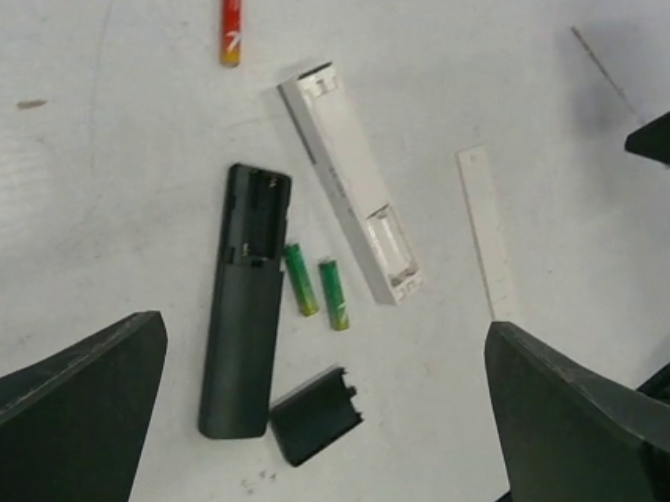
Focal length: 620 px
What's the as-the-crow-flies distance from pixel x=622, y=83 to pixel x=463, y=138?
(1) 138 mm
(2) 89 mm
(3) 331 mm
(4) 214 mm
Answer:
4
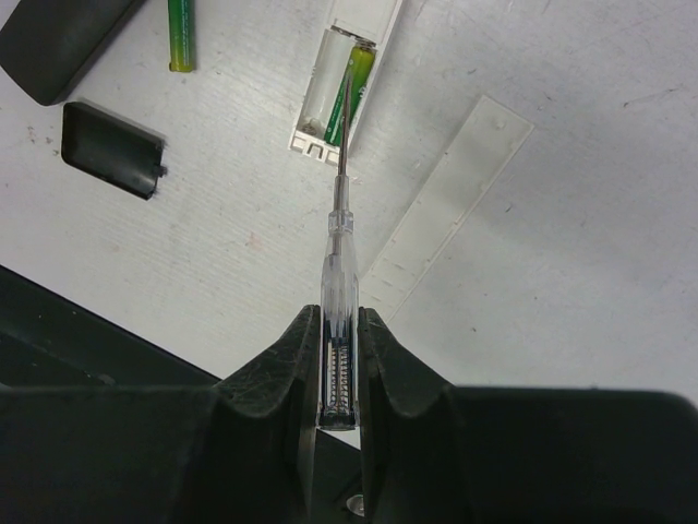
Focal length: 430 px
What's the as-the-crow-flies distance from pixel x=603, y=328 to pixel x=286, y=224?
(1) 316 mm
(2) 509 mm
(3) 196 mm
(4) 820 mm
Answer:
3
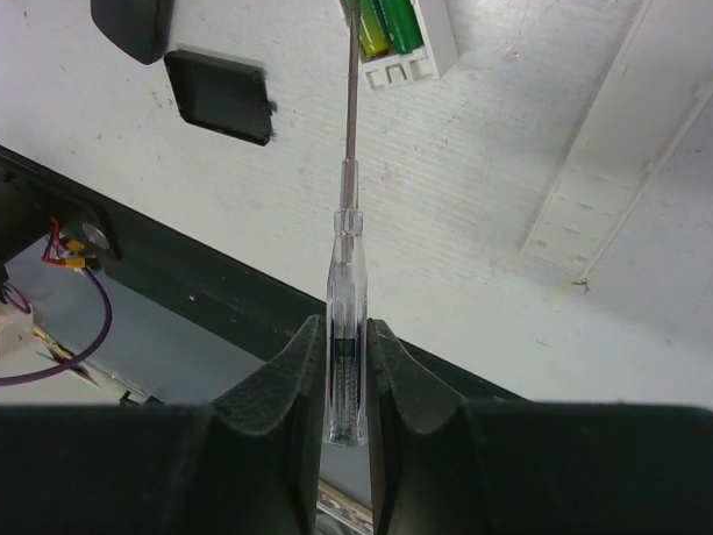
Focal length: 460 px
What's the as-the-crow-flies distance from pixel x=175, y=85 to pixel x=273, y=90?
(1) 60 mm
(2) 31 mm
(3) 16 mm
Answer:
1
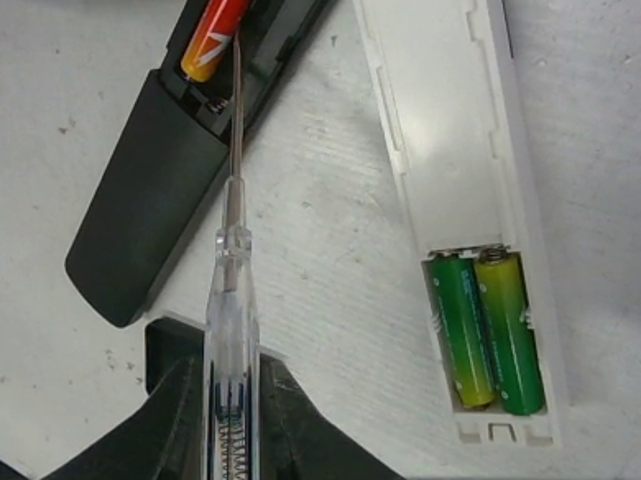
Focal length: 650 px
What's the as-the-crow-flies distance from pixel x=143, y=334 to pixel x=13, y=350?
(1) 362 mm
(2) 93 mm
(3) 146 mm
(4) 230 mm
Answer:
2
